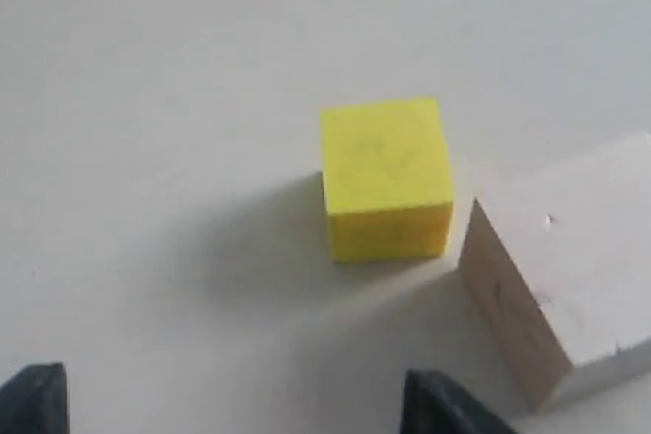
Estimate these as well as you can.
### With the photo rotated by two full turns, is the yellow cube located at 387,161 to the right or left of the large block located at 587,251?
Left

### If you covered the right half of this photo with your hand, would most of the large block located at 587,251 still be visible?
No

